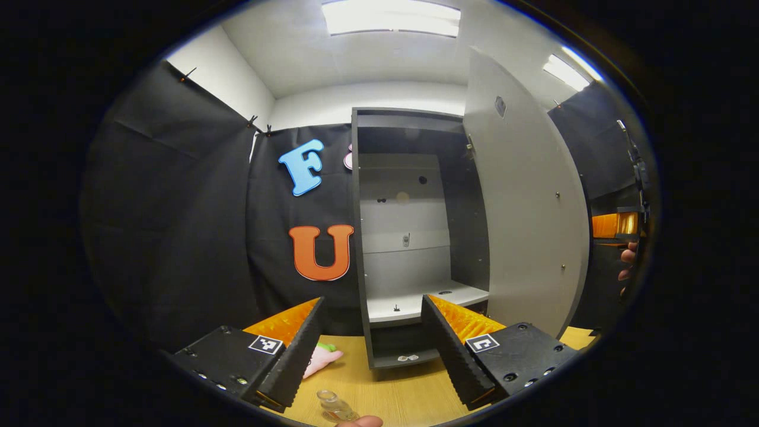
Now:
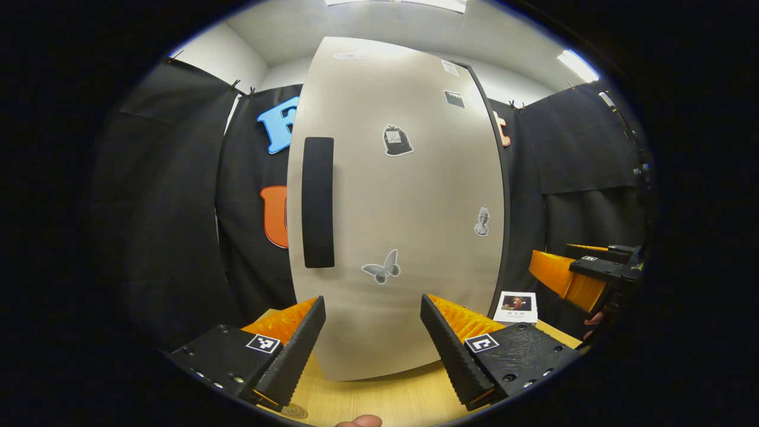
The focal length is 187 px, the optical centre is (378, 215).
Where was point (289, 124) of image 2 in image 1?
[311, 168]
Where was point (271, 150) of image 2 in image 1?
[296, 193]
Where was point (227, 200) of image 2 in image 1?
[256, 237]
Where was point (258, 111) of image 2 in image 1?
[278, 151]
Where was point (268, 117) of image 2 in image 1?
[289, 159]
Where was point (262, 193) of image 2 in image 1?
[291, 232]
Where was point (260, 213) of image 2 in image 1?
[290, 250]
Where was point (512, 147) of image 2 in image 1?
hidden
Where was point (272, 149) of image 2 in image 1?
[296, 191]
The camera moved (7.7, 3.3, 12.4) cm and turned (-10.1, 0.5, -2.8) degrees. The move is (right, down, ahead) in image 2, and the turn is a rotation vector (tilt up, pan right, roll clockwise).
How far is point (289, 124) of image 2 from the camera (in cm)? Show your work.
In image 1: (311, 168)
Lens distortion: too large to triangulate
Depth by eye ≈ 71.0 cm
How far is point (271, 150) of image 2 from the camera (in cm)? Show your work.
In image 1: (296, 193)
Lens distortion: too large to triangulate
Depth by eye ≈ 69.3 cm
